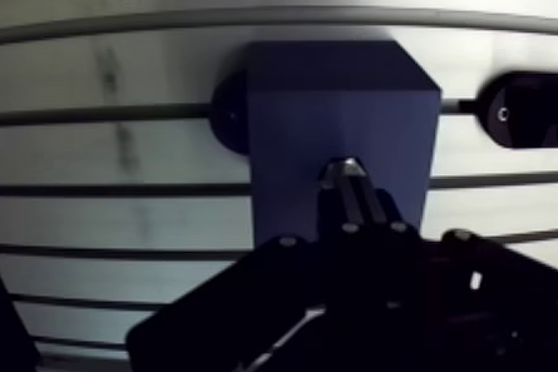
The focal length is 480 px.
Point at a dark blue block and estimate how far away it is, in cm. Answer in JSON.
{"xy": [341, 97], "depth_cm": 17.6}
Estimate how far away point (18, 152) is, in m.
0.265
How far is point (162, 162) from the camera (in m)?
0.268
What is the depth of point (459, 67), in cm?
24.3
